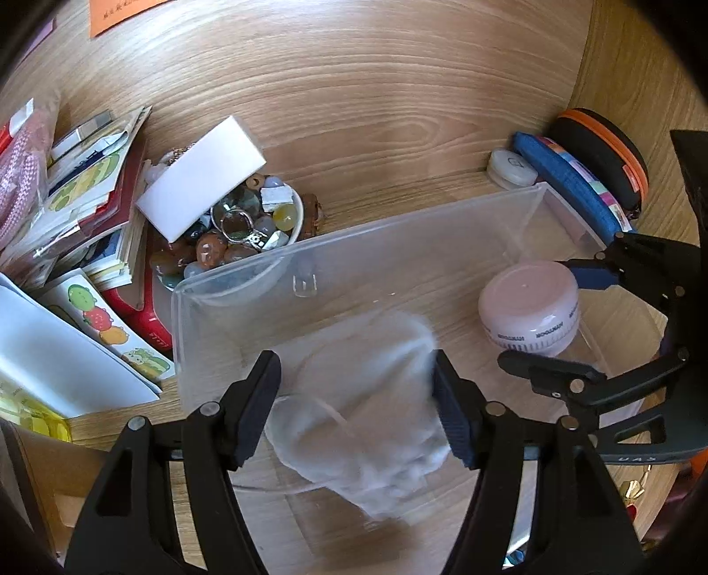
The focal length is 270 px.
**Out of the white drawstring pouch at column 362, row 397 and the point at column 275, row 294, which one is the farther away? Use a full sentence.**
Checking the white drawstring pouch at column 362, row 397 against the point at column 275, row 294, the farther from the camera turns out to be the point at column 275, row 294.

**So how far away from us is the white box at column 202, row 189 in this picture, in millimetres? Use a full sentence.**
Relative to the camera, the white box at column 202, row 189 sits at a depth of 119 mm.

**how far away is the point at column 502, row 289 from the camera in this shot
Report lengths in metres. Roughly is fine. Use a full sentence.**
The depth of the point at column 502, row 289 is 0.14 m.

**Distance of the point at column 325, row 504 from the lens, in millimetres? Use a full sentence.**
The camera sees the point at column 325, row 504 at a depth of 117 mm.

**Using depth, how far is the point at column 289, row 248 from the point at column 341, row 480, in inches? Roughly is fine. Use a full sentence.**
The segment joining the point at column 289, row 248 and the point at column 341, row 480 has a length of 4 in.

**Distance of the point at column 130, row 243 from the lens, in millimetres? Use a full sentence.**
The estimated depth of the point at column 130, row 243 from the camera is 100 mm.

